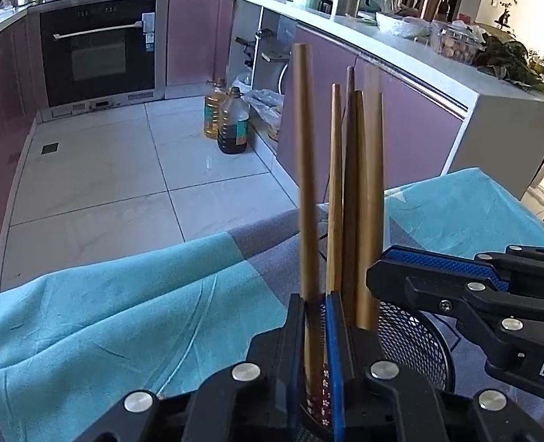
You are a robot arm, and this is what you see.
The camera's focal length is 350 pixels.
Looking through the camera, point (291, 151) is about 153.5 centimeters away.
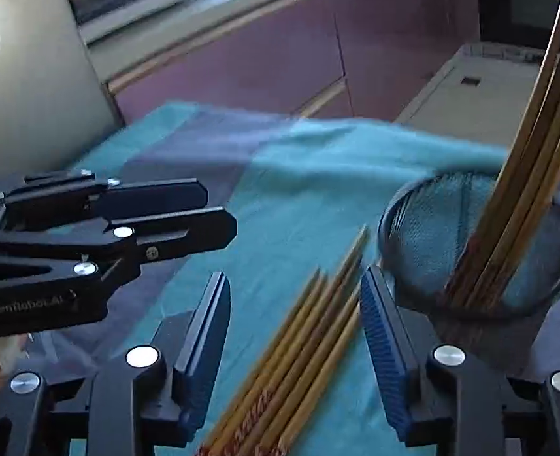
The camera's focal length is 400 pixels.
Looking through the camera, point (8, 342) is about 14.7 centimeters away.
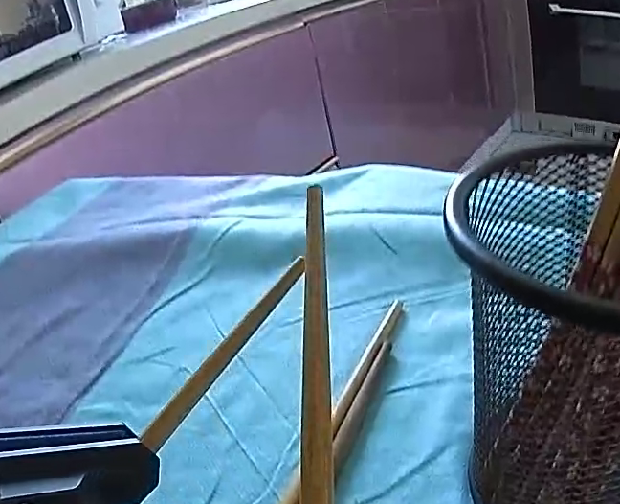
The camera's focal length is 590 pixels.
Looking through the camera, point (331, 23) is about 123.4 centimeters away.
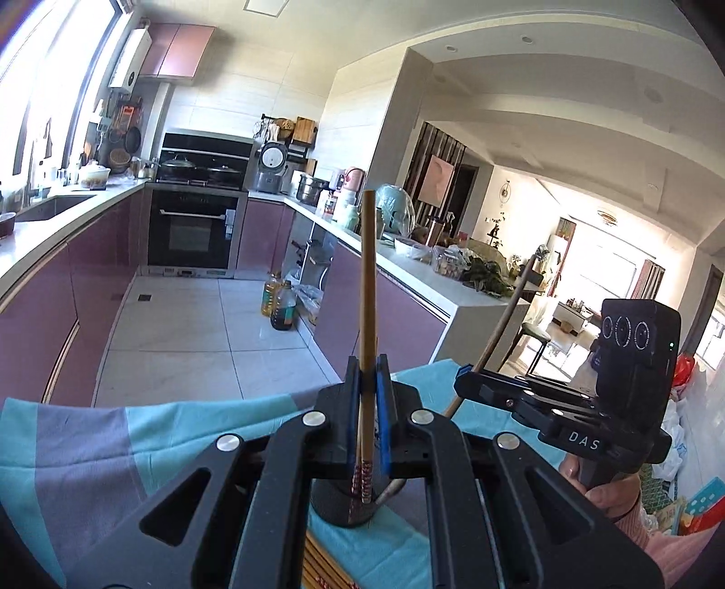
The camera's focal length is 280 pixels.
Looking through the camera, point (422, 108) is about 302.2 centimeters away.
